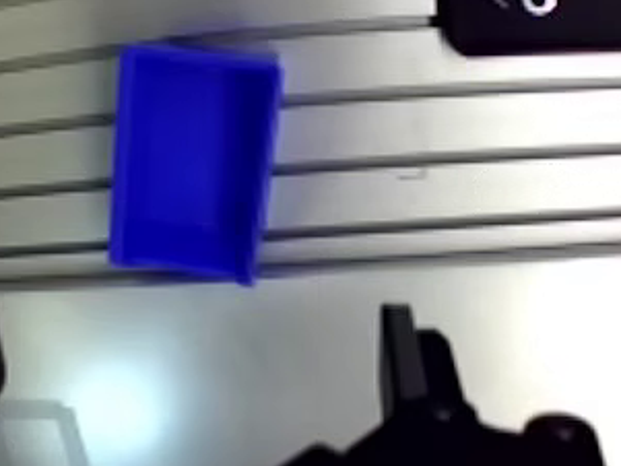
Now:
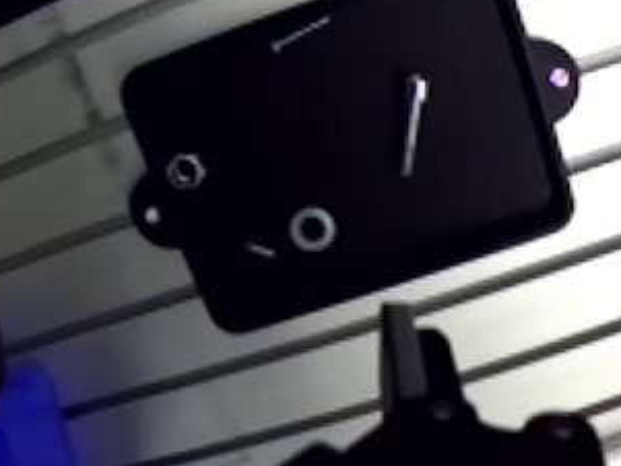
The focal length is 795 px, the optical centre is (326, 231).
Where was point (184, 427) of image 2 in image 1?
[381, 135]
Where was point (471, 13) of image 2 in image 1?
out of view
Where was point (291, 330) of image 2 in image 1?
[499, 69]
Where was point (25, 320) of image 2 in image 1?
[276, 14]
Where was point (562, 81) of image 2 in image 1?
out of view
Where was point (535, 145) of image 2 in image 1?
out of view
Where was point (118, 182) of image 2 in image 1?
out of view
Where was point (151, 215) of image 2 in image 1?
out of view
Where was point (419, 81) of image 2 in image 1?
out of view
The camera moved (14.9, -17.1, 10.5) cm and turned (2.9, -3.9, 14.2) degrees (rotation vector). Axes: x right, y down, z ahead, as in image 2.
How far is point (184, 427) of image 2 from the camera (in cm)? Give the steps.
Match in image 1: (381, 135)
Lens distortion: too large to triangulate
Depth by eye ≈ 46.1 cm
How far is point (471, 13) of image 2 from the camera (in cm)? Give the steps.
Match in image 1: out of view, so can't triangulate
Depth by eye ≈ 37.8 cm
